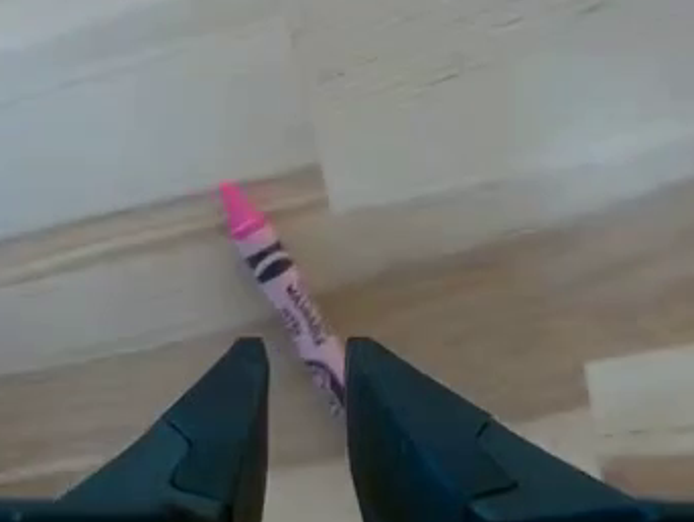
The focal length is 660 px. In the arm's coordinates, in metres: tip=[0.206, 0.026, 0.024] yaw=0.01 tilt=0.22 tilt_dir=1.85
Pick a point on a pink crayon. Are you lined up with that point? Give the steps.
Pink crayon: at (321, 350)
Where the gripper would land: (308, 321)
Offset right in the picture ≈ 0.003 m
Offset up in the picture ≈ -0.006 m
Picture right, in the arm's axes = (cos(yaw), sin(yaw)) = (cos(0.01), sin(0.01)) = (1.000, 0.010)
Picture up, in the arm's axes = (-sin(yaw), cos(yaw)) = (-0.010, 1.000)
Move = offset right * picture right + offset up * picture up = 0.003 * (1.000, 0.010) + (-0.006) * (-0.010, 1.000) = (0.003, -0.006) m
New position = tip + move = (0.206, 0.026) + (0.003, -0.006) = (0.209, 0.020) m
Length of the move = sqrt(0.003^2 + (-0.006)^2) = 0.007 m
Lined up (within 0.02 m)? 0.007 < 0.02, so yes
